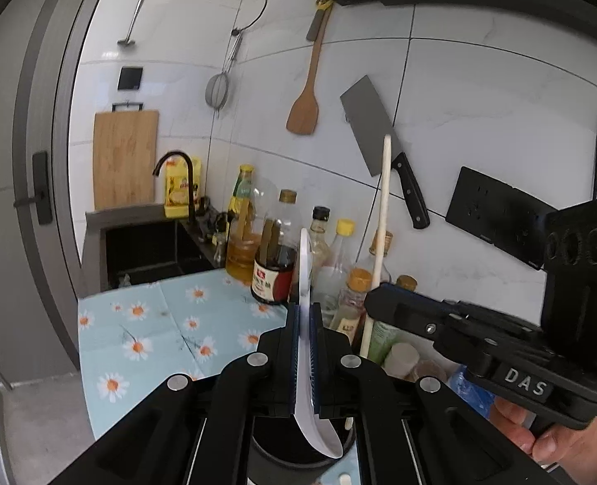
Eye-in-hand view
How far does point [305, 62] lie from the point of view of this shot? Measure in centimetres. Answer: 51.3 cm
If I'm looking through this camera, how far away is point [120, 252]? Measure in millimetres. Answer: 811 mm
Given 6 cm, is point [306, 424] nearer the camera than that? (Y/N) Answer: N
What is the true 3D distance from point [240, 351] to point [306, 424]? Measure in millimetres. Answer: 356 mm
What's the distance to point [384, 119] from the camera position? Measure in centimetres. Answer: 38.7 cm
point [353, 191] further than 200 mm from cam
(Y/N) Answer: Y
